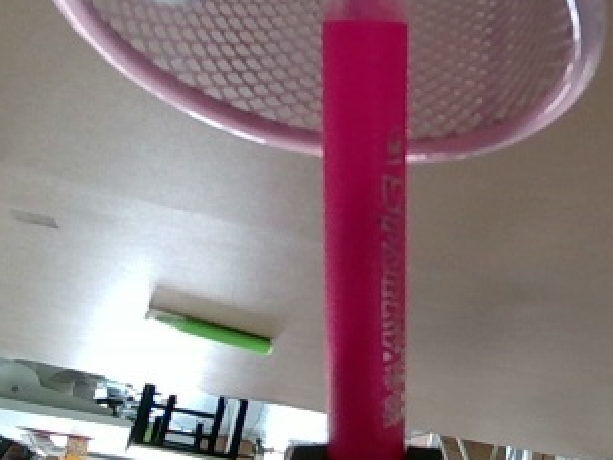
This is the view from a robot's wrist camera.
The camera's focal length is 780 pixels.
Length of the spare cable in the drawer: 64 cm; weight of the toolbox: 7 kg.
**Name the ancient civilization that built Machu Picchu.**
The Inca

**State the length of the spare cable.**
The spare cable is 64 cm long.

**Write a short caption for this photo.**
A bright pink marker held in front of a pink mesh container on a pale table.

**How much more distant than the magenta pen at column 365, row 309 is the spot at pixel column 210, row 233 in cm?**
approx. 39.7 centimetres

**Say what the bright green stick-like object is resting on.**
It is lying on a pale, smooth tabletop.

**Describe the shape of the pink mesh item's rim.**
Rounded and curved

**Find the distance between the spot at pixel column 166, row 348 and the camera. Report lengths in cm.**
approx. 94.3 centimetres

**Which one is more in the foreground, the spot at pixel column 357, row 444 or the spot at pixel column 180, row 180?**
the spot at pixel column 357, row 444

